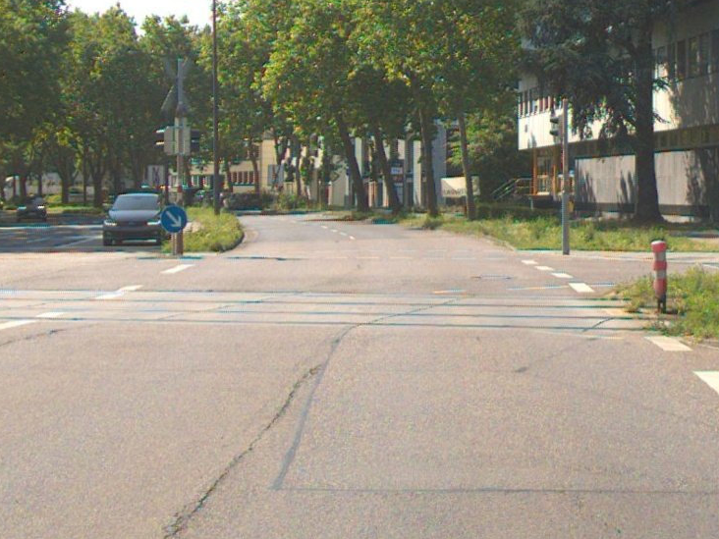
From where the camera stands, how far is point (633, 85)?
57.8 meters

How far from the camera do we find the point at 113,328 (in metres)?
17.3

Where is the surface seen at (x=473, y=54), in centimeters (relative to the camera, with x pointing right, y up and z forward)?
(409, 735, 5650)

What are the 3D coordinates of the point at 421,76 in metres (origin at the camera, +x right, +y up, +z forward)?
(2.68, 8.00, 68.64)

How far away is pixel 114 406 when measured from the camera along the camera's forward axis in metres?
11.1

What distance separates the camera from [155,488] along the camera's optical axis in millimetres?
8122

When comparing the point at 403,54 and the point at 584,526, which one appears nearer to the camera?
the point at 584,526

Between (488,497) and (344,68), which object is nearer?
(488,497)

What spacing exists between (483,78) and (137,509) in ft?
158

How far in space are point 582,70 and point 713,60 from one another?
20.8ft

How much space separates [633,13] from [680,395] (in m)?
47.1

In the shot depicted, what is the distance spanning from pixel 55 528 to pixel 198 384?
487 cm

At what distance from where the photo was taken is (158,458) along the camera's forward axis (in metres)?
8.96

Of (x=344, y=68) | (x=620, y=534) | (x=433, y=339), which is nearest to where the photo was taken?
(x=620, y=534)

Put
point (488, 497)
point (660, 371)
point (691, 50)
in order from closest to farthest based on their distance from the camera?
point (488, 497)
point (660, 371)
point (691, 50)

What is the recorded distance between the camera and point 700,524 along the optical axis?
23.5ft

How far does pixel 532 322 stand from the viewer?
17698 millimetres

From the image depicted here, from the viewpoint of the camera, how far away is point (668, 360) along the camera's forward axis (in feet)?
43.6

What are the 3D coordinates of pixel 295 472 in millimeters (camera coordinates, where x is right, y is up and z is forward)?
(-332, -1019, 8513)

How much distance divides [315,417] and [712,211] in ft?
175

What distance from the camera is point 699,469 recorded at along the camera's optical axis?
8.52 meters

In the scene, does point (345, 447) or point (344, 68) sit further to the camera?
point (344, 68)

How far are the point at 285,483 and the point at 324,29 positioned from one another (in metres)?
58.9
